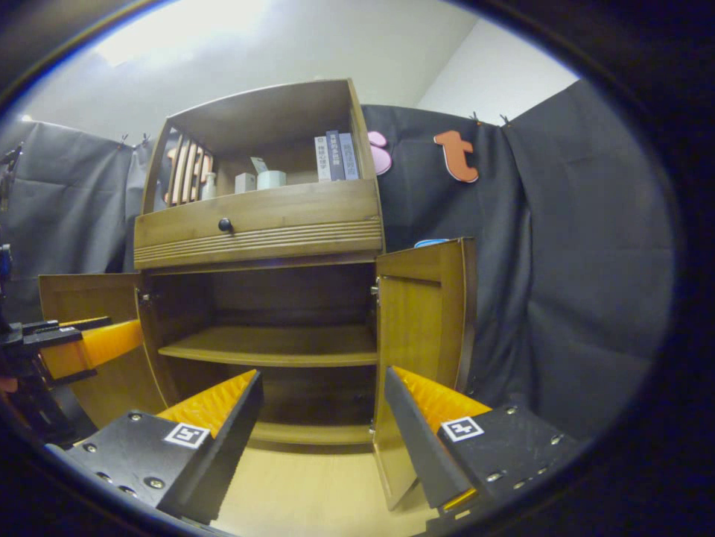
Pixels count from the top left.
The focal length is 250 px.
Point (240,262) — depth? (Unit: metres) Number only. 0.399
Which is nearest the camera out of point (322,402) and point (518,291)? point (322,402)
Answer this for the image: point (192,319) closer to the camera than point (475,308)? No.
